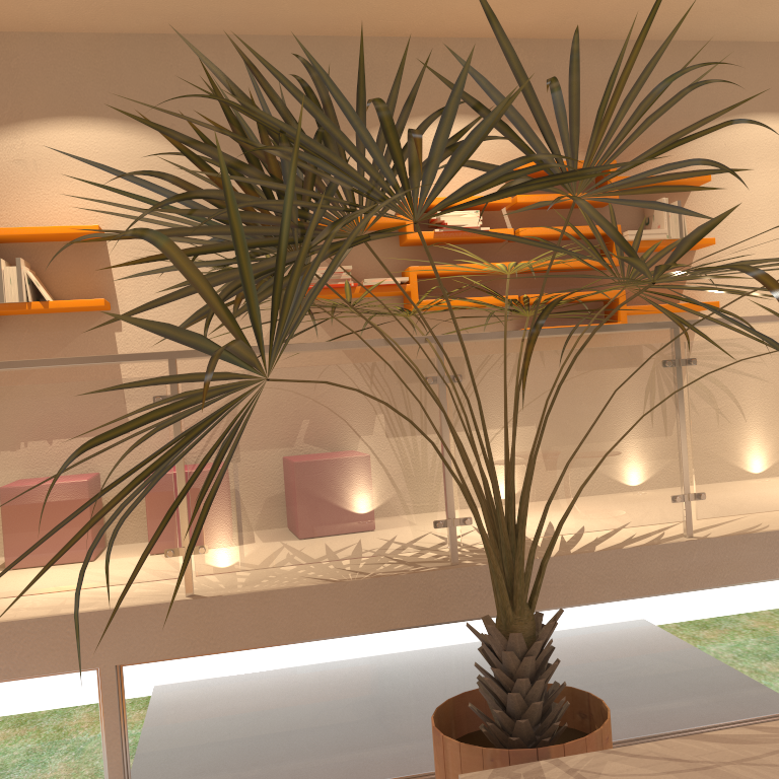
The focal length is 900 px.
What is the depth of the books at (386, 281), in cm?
472.3
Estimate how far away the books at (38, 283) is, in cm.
438.4
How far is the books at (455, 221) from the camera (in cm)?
481.4
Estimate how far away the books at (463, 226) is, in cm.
481.5
